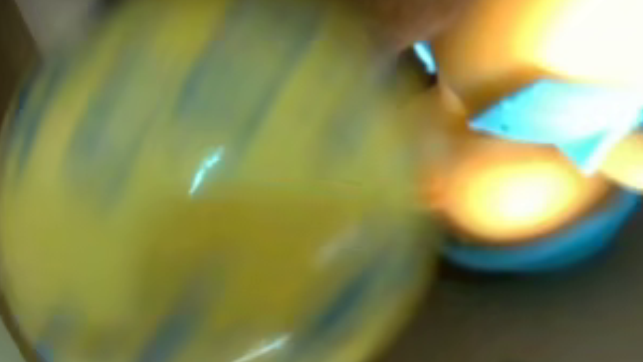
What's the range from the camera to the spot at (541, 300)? Somewhere near 17.1 cm.
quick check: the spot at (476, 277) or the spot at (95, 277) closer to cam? the spot at (95, 277)
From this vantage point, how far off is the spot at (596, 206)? That's 16.5 cm.
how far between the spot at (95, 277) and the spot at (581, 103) Estimated: 9.2 cm.
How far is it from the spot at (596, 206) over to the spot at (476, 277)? Around 3.5 cm.
